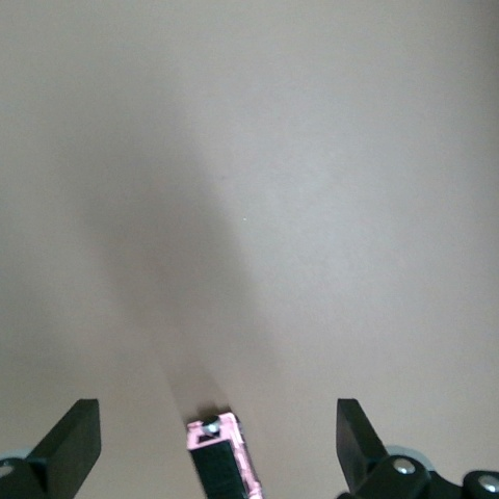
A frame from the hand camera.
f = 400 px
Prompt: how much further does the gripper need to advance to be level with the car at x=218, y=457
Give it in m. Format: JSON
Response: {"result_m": 0.202}

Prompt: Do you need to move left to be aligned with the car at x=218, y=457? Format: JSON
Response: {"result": true}

